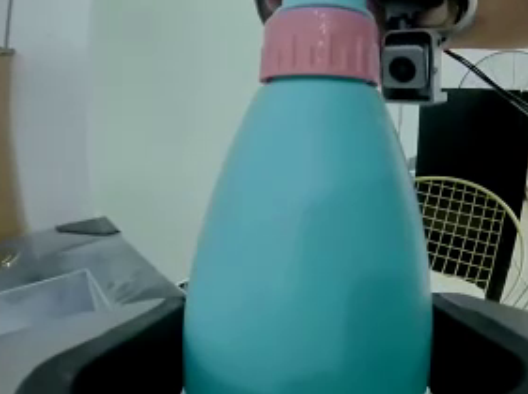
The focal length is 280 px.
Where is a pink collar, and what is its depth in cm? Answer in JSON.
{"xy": [322, 44], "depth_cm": 7.5}
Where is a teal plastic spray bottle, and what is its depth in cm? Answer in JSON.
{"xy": [314, 299], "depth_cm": 6.2}
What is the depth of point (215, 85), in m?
0.671
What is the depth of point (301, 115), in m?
0.074
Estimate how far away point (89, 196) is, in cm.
30.7
